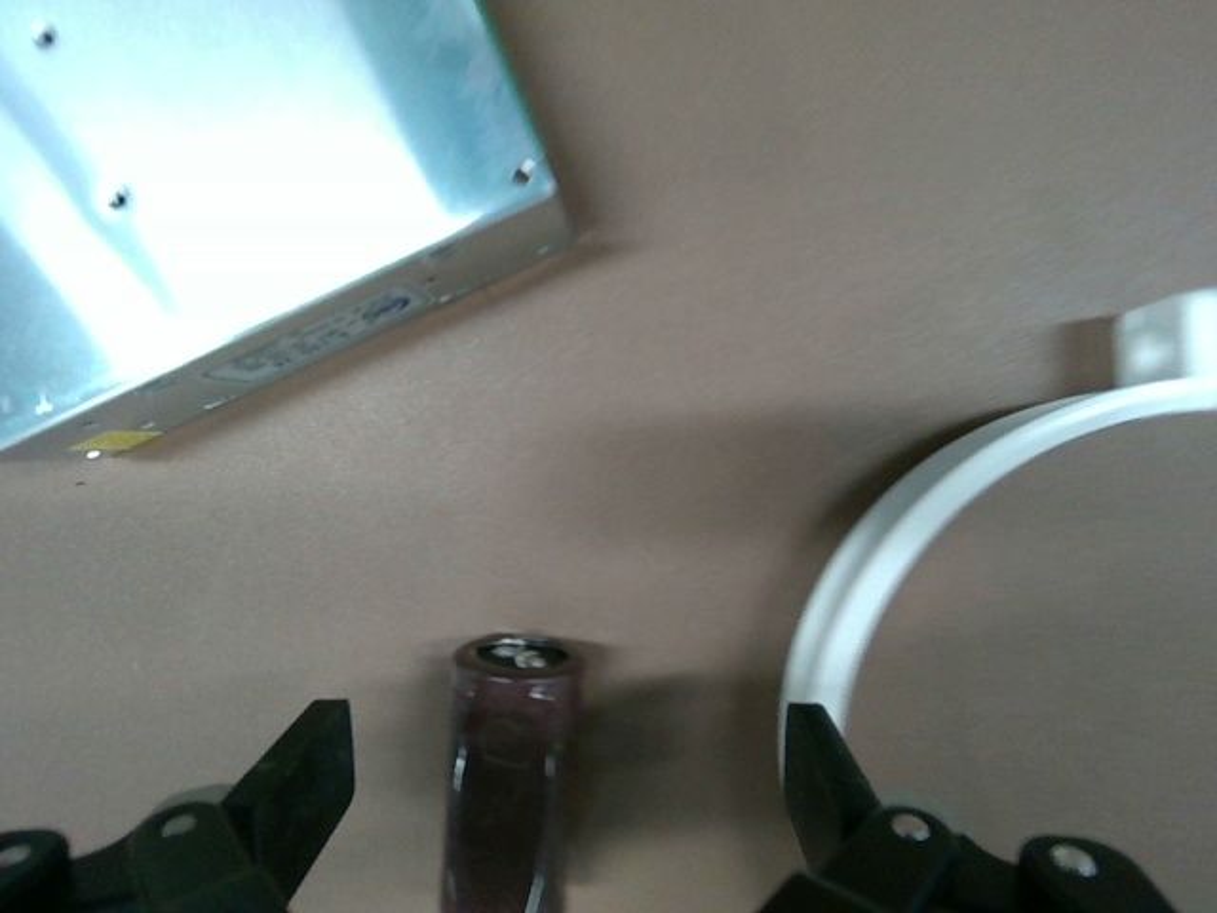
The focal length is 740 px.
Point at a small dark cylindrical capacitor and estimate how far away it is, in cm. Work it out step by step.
Position in the image: (514, 679)
Opposite edges: (451, 772), (565, 778)
Span in pixels = √((565 − 451)² + (778 − 772)²) = 114 px
Physical span ≈ 2.5 cm
Depth = focal length × physical span / span in pixels = 740 × 2.5 / 114 = 16.2 cm
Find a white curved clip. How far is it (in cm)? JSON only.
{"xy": [1164, 341], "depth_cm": 15.5}
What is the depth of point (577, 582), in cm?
18.0
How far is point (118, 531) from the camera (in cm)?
18.3
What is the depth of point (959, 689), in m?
0.18
